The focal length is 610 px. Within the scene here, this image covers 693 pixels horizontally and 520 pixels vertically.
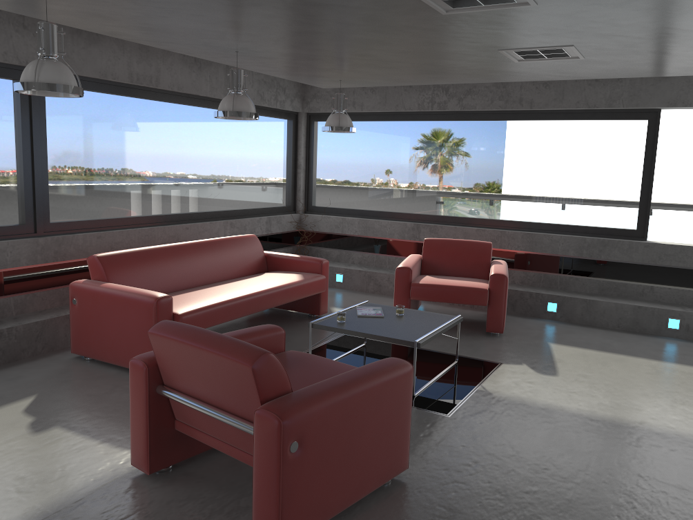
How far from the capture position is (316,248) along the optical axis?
914 centimetres

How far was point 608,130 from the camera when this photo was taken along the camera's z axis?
7.21 m

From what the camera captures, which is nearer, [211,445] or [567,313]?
[211,445]

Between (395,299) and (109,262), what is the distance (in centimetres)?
292

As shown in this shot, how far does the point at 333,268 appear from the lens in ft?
28.2

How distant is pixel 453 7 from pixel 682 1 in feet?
4.00

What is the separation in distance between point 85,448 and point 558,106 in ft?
20.3

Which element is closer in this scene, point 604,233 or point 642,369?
point 642,369

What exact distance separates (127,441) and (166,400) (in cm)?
68

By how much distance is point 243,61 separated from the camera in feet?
18.9

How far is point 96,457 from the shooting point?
3.52m

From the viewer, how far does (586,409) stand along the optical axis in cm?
450

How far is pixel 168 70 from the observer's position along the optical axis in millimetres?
6635

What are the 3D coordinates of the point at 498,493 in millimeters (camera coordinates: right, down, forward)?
(816, 1251, 3288)

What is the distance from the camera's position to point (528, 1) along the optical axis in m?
3.37

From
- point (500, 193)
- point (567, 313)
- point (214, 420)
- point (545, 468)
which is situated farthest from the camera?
point (500, 193)

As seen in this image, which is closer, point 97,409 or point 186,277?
point 97,409

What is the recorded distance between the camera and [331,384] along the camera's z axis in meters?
2.91

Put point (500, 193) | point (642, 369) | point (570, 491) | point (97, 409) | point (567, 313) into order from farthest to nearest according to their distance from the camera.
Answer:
1. point (500, 193)
2. point (567, 313)
3. point (642, 369)
4. point (97, 409)
5. point (570, 491)

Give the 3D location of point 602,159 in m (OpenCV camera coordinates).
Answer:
(3.04, -1.19, 7.28)

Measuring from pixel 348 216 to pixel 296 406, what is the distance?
21.1ft

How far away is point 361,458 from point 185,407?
0.96 meters

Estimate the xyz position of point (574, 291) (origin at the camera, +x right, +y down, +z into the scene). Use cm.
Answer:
(276, 38, 742)
